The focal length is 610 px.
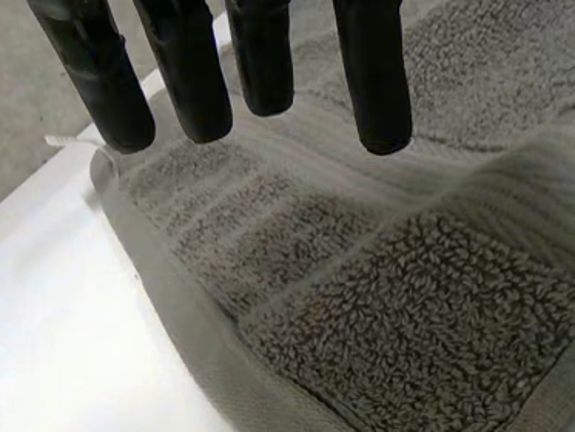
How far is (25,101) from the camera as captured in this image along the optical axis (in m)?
0.628

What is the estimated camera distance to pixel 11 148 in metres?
0.630

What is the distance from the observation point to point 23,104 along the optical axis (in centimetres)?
62.9

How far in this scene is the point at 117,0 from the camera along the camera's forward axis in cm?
64.9

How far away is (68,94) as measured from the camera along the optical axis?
64.4 cm

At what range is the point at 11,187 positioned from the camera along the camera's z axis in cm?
63.5

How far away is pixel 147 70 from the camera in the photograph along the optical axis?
67.0cm
